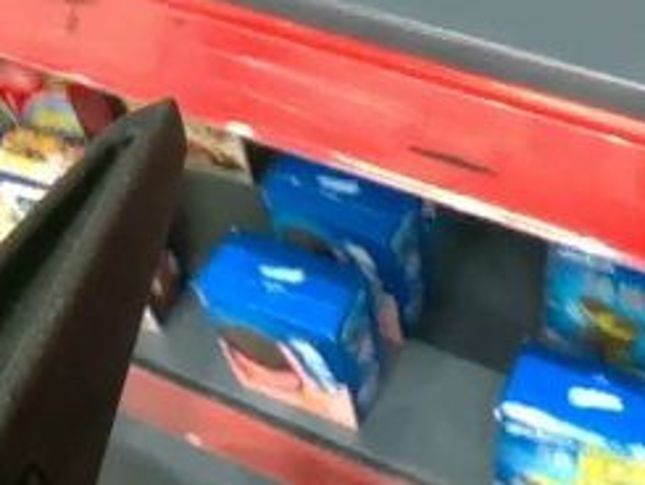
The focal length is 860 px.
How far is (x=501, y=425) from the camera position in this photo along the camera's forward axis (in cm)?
52.4

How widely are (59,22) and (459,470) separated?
1.465ft

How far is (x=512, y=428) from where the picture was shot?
519 mm

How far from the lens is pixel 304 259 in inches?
22.88

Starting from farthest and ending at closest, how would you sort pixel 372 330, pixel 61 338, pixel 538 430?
pixel 372 330 > pixel 538 430 > pixel 61 338

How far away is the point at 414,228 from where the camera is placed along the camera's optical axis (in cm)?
62.0

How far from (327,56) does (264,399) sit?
0.460 metres

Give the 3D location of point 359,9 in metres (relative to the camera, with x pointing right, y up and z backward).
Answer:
(0.011, 0.069, -0.250)

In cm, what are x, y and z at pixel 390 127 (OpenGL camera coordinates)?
(2.1, 3.4, -25.7)

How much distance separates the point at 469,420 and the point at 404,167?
1.392 feet

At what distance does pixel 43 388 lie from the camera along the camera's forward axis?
0.279ft

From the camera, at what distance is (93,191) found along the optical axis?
0.105 m

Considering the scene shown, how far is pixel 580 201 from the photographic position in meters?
0.235

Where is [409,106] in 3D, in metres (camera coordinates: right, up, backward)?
(0.026, 0.040, -0.249)

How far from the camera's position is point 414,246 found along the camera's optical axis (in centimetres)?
63.9

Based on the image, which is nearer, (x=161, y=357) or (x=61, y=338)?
(x=61, y=338)

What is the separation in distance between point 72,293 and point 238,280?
0.490 meters

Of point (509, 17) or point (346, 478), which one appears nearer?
point (509, 17)

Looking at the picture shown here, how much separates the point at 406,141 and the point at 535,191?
0.137 feet

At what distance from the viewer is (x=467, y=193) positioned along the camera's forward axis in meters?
0.254

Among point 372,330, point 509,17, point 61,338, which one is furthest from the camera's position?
point 372,330

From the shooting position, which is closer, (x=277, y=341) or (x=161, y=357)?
(x=277, y=341)

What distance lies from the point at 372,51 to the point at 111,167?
154mm
